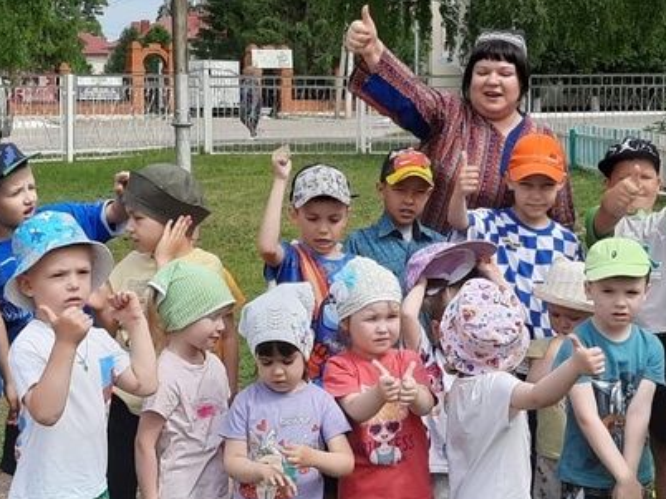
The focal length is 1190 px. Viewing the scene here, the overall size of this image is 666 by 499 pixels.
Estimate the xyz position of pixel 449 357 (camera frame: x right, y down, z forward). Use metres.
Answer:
(0.34, 0.32, 3.52)

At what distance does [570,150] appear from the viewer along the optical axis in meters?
20.6

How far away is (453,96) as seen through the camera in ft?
14.2

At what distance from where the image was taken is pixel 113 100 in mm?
24462

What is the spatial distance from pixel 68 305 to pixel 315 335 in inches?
36.5

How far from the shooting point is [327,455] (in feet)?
11.2

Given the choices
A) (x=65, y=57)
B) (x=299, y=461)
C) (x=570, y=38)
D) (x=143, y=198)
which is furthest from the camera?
(x=65, y=57)

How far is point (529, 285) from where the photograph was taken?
3.99m

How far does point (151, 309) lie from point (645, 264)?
1.56m

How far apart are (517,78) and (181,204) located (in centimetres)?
126

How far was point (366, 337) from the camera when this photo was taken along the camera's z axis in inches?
139

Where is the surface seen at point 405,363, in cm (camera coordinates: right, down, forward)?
(21, 34, 357)

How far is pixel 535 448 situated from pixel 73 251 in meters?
1.69

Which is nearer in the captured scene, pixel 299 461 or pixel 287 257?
pixel 299 461

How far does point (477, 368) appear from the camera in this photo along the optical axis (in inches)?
136

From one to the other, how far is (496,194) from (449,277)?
0.54 meters

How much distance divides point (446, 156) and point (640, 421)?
1188mm

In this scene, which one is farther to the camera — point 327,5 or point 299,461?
point 327,5

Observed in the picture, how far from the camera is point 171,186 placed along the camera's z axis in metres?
4.09

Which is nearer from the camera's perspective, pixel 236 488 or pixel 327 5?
pixel 236 488

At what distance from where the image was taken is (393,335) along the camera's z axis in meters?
3.55

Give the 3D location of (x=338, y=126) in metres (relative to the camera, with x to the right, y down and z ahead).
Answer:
(0.13, -2.76, 26.76)

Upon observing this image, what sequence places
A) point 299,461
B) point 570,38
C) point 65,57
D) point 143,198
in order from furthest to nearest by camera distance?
1. point 65,57
2. point 570,38
3. point 143,198
4. point 299,461
